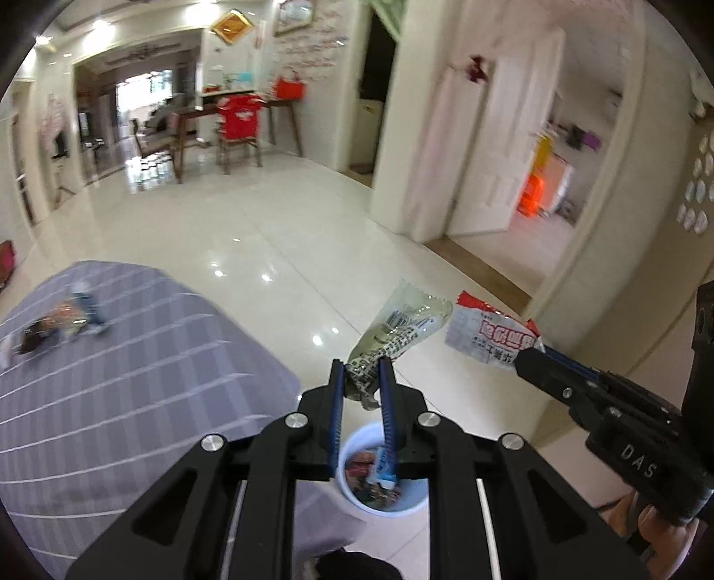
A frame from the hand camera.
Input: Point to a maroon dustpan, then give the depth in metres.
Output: Not in this picture
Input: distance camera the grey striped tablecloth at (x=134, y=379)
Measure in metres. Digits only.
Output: 0.16
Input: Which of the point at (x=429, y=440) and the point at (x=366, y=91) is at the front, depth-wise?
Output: point at (x=429, y=440)
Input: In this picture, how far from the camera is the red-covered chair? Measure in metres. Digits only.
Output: 1.94
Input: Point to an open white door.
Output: (x=491, y=147)
